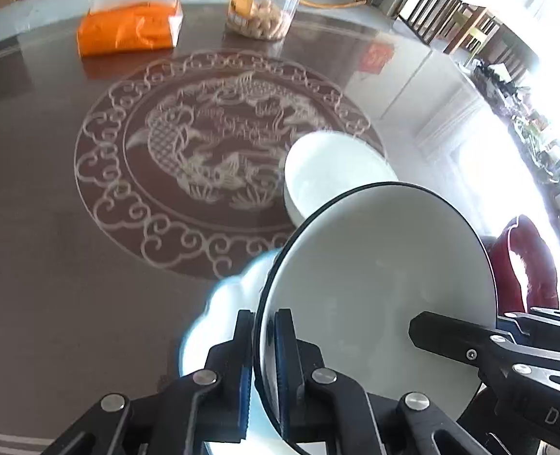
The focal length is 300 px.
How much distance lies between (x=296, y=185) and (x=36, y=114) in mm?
328

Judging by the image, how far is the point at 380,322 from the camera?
0.459 feet

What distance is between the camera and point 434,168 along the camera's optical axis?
390 mm

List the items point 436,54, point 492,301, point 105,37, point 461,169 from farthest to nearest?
point 436,54
point 461,169
point 105,37
point 492,301

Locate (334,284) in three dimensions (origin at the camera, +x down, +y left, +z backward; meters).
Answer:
(0.026, -0.025, -0.134)

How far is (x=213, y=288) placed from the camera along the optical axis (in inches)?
9.40

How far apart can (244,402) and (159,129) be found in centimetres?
29.2

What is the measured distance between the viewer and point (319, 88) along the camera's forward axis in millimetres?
387

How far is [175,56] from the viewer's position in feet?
1.136

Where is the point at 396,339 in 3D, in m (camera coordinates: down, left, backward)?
(0.057, -0.062, -0.140)

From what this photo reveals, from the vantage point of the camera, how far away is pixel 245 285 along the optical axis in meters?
0.199

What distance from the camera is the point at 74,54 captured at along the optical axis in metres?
0.308

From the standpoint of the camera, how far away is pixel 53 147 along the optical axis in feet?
0.807

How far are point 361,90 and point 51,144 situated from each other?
428mm

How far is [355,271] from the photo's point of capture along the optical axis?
0.136m

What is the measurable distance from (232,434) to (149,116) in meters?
0.319

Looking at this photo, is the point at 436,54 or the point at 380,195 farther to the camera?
the point at 436,54

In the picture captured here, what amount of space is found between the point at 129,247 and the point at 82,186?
8.4 cm

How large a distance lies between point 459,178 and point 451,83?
1.101 ft

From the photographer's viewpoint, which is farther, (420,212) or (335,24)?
(335,24)

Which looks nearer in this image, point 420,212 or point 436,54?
point 420,212

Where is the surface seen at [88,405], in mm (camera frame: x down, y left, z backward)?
(140, 151, -168)

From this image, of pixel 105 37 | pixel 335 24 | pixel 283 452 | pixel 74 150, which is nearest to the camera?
pixel 283 452
